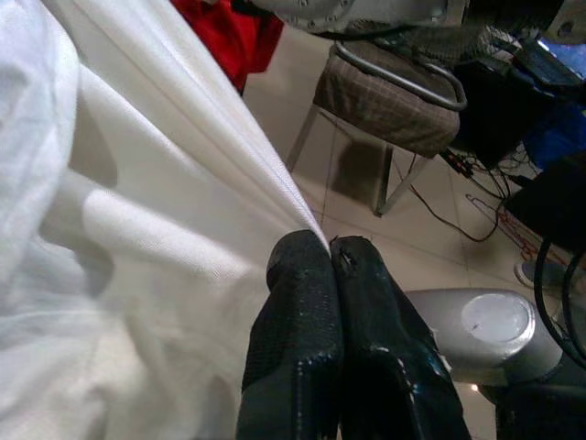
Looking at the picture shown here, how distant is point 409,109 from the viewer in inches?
36.52

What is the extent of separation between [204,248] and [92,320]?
87mm

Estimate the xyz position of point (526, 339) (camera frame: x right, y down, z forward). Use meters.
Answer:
(0.177, 0.086, 0.279)

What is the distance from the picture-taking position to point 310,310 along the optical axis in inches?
2.53

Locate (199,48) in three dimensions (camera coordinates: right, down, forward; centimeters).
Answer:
(-2.8, -5.1, 10.4)

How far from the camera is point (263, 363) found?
6.1cm

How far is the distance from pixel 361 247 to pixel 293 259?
0.017m

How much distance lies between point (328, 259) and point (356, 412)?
3.1cm

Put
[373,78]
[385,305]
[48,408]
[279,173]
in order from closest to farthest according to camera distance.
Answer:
[385,305]
[279,173]
[48,408]
[373,78]

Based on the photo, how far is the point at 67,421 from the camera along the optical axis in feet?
0.487

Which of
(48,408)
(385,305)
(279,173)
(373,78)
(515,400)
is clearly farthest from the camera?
(373,78)

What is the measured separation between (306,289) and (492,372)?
11.28 inches

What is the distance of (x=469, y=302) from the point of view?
1.003 feet

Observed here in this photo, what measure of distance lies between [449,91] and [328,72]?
34.1 centimetres

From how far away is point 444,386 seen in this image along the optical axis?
0.061 m

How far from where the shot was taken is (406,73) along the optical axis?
3.176 ft

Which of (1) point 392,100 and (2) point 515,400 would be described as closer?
(2) point 515,400

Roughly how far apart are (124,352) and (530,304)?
0.300 meters

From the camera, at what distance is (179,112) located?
0.106 metres

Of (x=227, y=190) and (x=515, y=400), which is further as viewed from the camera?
(x=515, y=400)

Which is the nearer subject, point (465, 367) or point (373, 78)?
point (465, 367)

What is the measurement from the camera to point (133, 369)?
6.40 inches

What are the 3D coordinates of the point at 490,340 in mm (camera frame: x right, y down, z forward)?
(153, 88, 286)
